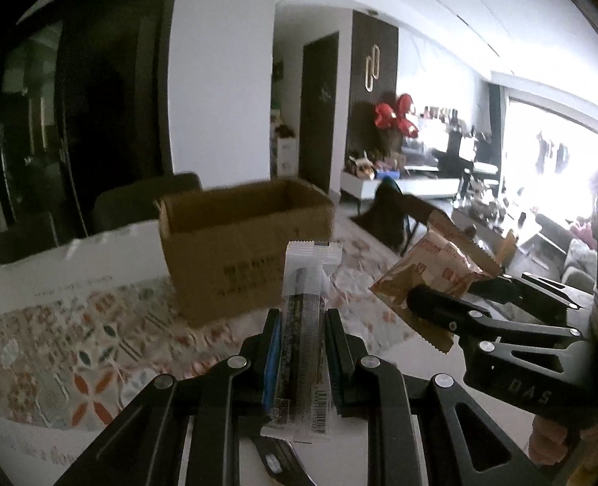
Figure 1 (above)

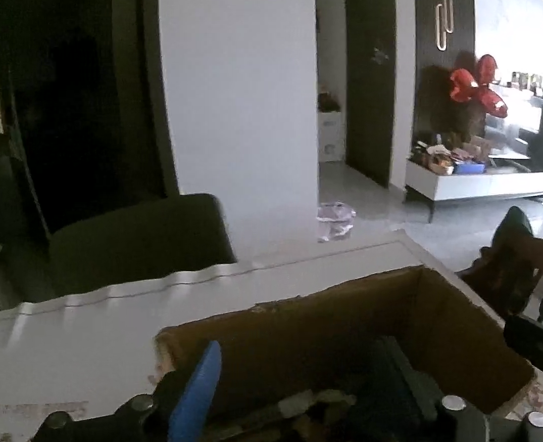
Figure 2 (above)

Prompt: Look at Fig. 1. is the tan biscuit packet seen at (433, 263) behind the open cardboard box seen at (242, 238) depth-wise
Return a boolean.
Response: False

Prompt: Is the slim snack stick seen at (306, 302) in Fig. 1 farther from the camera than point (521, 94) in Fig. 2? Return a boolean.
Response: False

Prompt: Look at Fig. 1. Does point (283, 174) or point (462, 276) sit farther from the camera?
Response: point (283, 174)

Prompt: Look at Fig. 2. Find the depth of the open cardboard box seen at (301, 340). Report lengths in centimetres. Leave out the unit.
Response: 24.1

